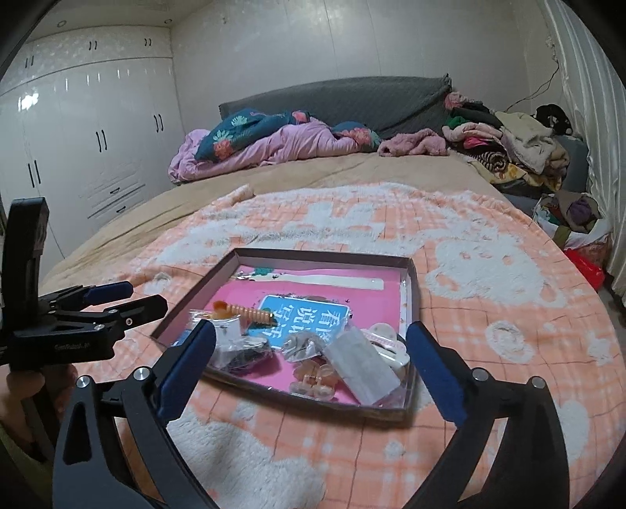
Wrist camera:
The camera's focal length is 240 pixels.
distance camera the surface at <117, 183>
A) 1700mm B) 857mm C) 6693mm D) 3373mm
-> A
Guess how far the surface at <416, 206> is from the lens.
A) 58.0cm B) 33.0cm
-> A
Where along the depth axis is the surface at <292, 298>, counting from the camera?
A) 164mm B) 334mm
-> B
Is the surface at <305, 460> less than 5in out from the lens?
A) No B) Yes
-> A
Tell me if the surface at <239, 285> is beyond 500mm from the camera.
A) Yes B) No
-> B
